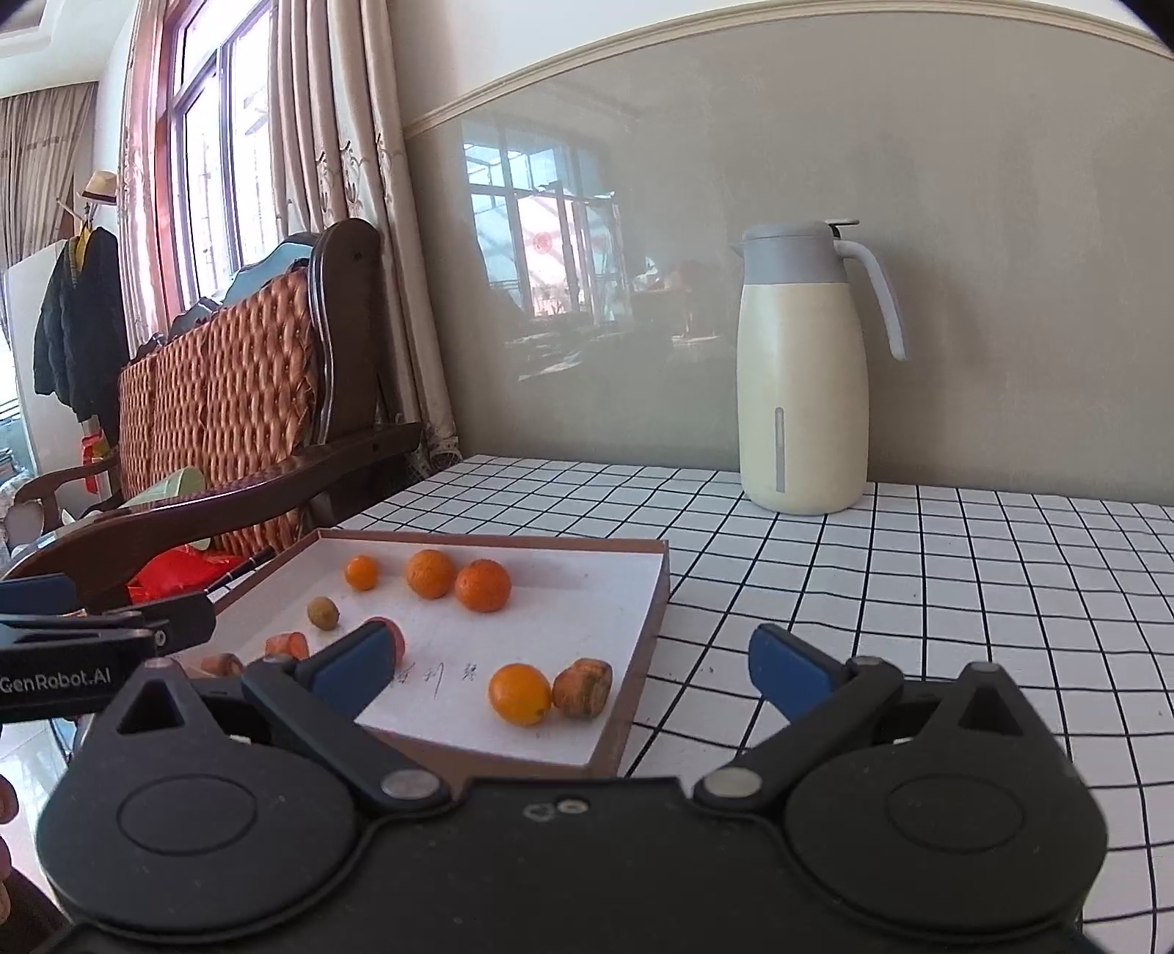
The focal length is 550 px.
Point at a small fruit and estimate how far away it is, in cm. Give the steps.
Location: (483, 584)
Edges: (456, 585), (511, 585)
Apparent size = 511 − 456 = 55 px
True size ≈ 4.2 cm
Depth = focal length × true size / apparent size = 550 × 4.2 / 55 = 42.0 cm
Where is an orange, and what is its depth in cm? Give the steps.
Location: (519, 690)
Edges: (493, 676), (547, 712)
Apparent size = √((547 − 493)² + (712 − 676)²) = 65 px
True size ≈ 3.5 cm
Depth = focal length × true size / apparent size = 550 × 3.5 / 65 = 29.6 cm
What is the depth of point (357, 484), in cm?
74.7
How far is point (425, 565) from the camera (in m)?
0.423
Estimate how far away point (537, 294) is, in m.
0.717
